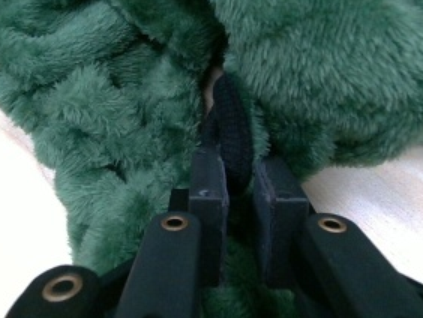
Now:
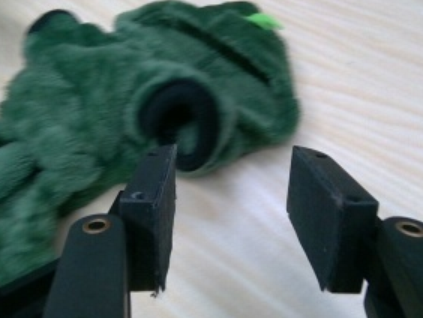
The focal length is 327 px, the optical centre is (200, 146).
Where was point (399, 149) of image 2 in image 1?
out of view
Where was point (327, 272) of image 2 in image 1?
on the gripper
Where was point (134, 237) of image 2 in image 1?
on the gripper
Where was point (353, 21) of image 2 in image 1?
out of view
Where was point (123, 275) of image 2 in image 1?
on the gripper
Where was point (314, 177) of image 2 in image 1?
on the gripper
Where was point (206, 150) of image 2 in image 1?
moved
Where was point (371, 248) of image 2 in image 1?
on the gripper
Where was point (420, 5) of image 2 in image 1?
out of view
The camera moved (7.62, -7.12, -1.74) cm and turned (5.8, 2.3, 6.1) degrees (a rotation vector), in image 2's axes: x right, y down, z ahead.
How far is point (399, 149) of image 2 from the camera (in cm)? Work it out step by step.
Same point in image 1: out of view, so can't triangulate
Estimated depth ≈ 19.1 cm
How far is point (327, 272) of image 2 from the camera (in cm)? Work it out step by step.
Same point in image 1: it moves with the camera, so can't triangulate
Estimated depth ≈ 7.7 cm
